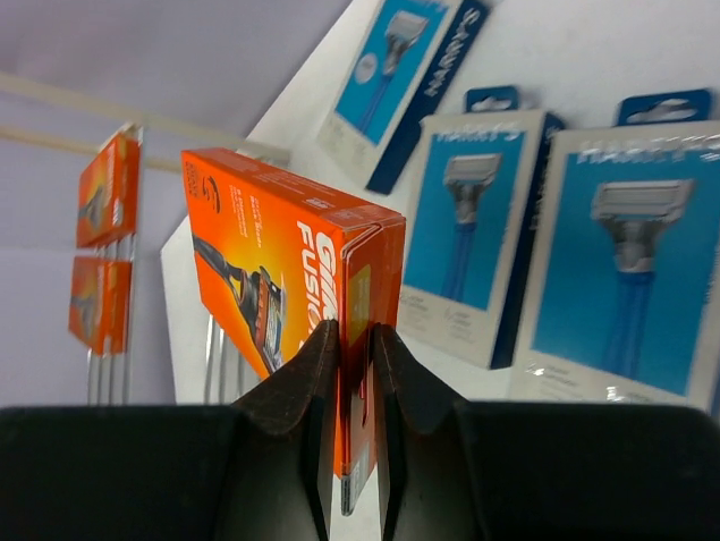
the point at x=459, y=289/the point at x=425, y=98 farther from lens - The point at x=425, y=98
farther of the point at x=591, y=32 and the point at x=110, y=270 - The point at x=110, y=270
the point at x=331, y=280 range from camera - 137 mm
